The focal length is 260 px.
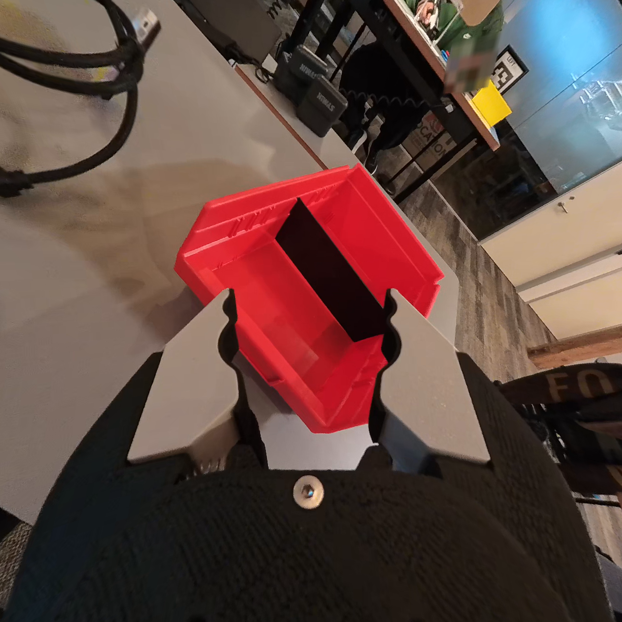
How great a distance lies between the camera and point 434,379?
7.9 cm

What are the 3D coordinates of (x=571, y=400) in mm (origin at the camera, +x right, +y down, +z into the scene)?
(1430, 493, 1430)

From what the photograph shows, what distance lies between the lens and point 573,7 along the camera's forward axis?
2.260m

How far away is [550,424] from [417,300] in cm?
186.5

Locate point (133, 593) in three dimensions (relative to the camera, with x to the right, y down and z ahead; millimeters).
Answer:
(-26, 42, 39)

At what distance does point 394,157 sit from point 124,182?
345.4cm

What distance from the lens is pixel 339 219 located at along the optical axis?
16.69 inches

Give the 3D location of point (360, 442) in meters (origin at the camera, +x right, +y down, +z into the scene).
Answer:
(0.060, 0.158, 0.315)

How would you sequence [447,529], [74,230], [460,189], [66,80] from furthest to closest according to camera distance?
[460,189] → [74,230] → [66,80] → [447,529]

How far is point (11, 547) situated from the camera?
54.5 centimetres

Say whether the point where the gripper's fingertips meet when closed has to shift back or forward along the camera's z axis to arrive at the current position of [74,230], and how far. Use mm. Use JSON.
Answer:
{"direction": "forward", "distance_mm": 74}

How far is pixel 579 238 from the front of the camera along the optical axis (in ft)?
10.582

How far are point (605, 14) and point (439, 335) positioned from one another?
4.114 metres

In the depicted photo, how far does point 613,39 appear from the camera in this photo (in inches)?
89.65

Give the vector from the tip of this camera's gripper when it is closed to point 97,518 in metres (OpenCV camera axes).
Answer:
(-0.041, 0.053, -0.103)

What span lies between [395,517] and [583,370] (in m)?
2.038

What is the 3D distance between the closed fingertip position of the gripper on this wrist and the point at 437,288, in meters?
0.278

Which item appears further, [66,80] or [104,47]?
[104,47]

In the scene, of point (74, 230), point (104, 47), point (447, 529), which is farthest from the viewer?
point (104, 47)

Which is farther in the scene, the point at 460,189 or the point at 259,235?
the point at 460,189

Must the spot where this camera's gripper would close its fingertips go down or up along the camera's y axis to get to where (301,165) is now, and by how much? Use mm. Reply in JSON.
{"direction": "up", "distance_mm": 258}

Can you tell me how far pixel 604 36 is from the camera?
2.288 m

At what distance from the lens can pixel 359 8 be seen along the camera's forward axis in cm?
125.2

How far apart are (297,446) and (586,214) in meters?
4.451

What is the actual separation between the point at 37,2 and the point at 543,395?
2.206 m

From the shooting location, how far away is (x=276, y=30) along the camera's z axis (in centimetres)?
52.2

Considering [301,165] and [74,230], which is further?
[301,165]
